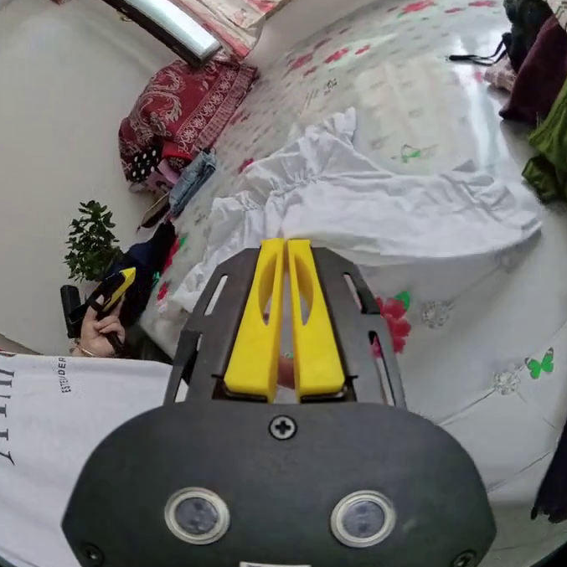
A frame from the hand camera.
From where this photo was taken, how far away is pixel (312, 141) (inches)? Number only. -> 24
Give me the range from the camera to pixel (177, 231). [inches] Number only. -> 47
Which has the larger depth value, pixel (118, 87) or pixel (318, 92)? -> pixel (118, 87)
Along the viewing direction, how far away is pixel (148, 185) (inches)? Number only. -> 63
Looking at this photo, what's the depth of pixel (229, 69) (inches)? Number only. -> 60
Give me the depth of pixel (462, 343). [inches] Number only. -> 11
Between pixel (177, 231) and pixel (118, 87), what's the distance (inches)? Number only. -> 74
